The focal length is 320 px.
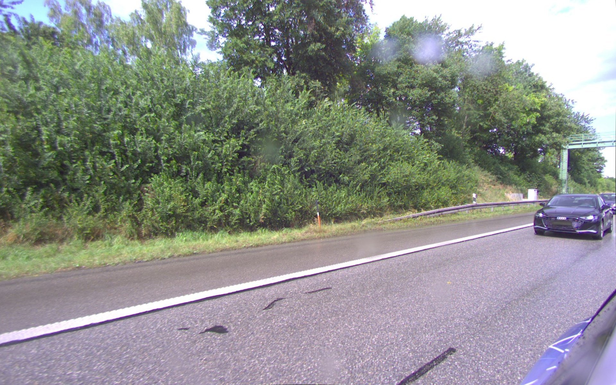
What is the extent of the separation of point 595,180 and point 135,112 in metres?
91.1

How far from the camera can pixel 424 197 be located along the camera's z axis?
2010 centimetres

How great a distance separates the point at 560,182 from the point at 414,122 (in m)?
41.3

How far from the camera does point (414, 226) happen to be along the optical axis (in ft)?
45.3

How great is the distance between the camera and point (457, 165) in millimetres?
26673

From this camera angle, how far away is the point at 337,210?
1479cm

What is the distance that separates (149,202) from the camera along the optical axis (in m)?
9.33

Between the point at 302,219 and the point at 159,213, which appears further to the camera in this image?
the point at 302,219

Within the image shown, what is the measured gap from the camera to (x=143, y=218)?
31.4 feet

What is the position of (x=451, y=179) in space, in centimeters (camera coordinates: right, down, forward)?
(1065, -66, 2301)

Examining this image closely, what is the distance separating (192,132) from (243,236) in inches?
167

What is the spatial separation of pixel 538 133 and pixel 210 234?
41.1 metres

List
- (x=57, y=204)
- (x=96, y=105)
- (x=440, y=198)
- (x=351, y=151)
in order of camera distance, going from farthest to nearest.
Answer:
(x=440, y=198), (x=351, y=151), (x=96, y=105), (x=57, y=204)

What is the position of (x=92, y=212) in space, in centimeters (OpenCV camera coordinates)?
(-610, 66, 919)

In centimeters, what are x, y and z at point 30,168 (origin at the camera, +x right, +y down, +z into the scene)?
(-720, -52, 840)

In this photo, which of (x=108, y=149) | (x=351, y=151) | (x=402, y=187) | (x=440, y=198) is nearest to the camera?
(x=108, y=149)

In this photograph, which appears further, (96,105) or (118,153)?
(96,105)

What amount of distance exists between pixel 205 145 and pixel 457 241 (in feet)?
30.1

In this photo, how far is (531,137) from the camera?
36.1 metres

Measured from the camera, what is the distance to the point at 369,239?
970cm

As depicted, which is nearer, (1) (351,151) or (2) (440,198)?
(1) (351,151)

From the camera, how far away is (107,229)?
9172 mm

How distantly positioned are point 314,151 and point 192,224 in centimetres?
634
